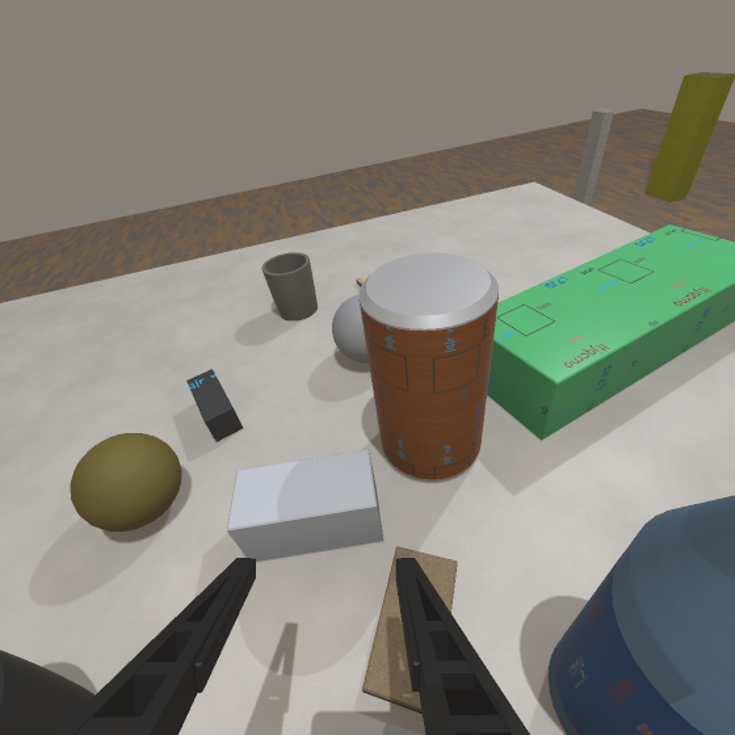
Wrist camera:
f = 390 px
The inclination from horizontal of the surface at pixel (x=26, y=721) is 89°.
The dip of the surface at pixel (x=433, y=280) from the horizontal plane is 0°.
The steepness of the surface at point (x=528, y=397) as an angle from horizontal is 90°.
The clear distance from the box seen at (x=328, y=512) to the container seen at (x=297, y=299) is 19.9 cm.
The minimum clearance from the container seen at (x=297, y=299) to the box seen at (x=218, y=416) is 10.1 cm.
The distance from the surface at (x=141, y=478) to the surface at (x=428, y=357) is 17.0 cm.
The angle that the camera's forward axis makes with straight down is 49°.
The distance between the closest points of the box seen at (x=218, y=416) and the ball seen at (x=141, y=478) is 2.7 cm.
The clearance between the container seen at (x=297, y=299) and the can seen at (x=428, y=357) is 16.0 cm.
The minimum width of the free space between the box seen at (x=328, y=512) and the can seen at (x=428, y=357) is 1.6 cm.
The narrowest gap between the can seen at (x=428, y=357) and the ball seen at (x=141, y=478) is 12.5 cm.
